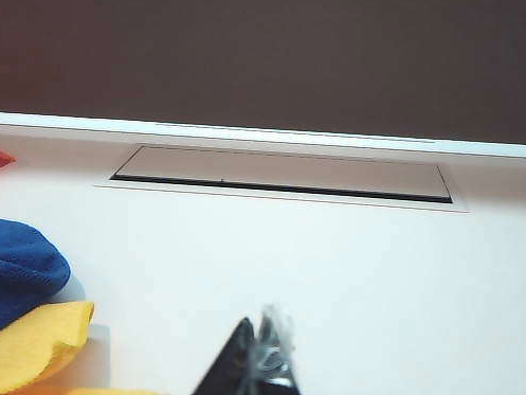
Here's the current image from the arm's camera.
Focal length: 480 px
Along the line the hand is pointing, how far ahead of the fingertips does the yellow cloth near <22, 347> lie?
roughly 103 mm
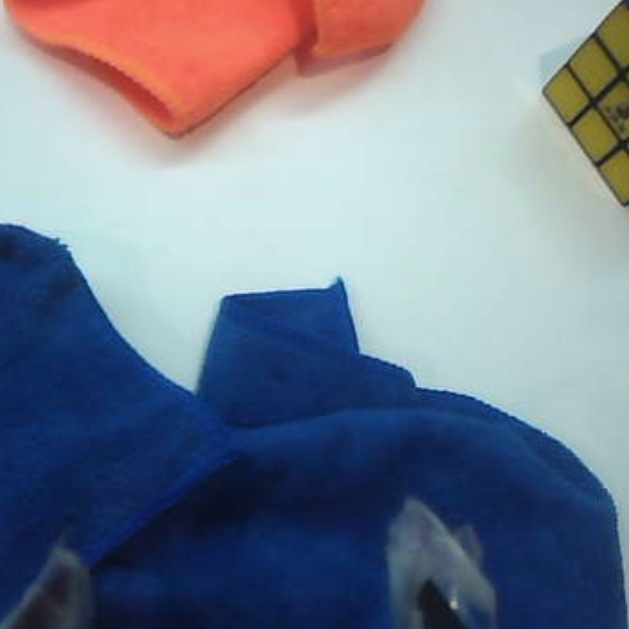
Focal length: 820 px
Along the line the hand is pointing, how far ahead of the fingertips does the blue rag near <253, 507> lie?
roughly 100 mm
